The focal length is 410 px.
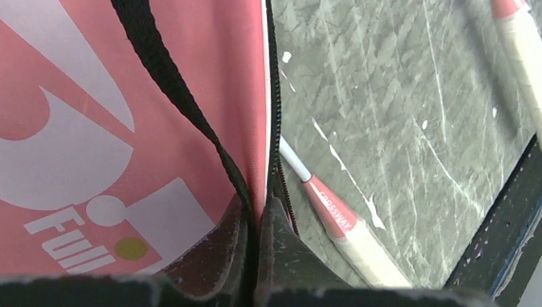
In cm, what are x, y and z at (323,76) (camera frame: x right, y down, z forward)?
(3.4, -5.0, 26.4)

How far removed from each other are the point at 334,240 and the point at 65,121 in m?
0.177

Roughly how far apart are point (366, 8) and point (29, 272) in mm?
249

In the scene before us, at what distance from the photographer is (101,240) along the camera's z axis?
0.181 meters

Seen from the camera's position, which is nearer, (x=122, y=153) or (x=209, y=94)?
(x=209, y=94)

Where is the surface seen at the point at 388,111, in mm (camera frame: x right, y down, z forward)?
(87, -31, 300)

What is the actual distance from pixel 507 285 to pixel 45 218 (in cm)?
43.2

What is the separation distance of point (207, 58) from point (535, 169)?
1.423 feet

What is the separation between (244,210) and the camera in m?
0.124

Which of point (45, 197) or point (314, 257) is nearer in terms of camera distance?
point (314, 257)

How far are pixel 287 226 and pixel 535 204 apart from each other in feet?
1.447

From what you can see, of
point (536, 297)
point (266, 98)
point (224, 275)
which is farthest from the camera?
point (536, 297)

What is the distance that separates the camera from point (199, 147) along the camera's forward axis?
191 mm

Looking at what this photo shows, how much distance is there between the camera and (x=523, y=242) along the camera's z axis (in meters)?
0.430

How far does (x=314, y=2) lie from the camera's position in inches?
10.02

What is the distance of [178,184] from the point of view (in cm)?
19.0

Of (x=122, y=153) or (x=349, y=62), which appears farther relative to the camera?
(x=349, y=62)

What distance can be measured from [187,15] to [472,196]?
33.0cm

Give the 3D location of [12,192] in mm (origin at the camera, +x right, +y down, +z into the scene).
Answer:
(-103, 16, 164)

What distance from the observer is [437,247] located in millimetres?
350

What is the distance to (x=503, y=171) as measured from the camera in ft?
1.316

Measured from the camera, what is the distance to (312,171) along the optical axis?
0.265 metres

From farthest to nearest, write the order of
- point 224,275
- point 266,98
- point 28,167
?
point 28,167 → point 266,98 → point 224,275
